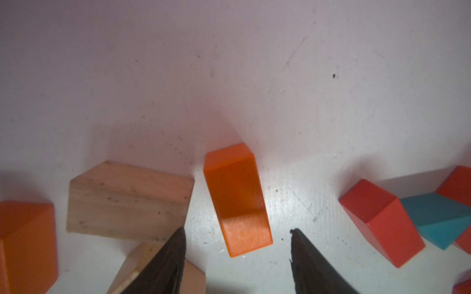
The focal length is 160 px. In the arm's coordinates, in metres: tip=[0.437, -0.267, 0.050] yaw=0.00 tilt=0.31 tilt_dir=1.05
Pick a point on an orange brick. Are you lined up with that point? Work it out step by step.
Orange brick: at (237, 201)
Going straight down, the gripper lands at: (234, 229)
Error right in the picture ~ 0.002 m
Error up in the picture ~ 0.018 m
Picture right, in the arm's axes = (cos(yaw), sin(yaw)) = (cos(0.00), sin(0.00)) = (1.000, 0.000)
Picture up, in the arm's axes = (-sin(yaw), cos(yaw)) = (0.000, 1.000)
Move = error right * picture right + error up * picture up = 0.002 * (1.000, 0.000) + 0.018 * (0.000, 1.000) = (0.002, 0.018) m
Goal = tip + move = (0.437, -0.267) + (0.002, 0.018) = (0.439, -0.249) m
Length of the move = sqrt(0.002**2 + 0.018**2) = 0.018 m
Lined up (within 0.02 m)? 0.018 < 0.02, so yes
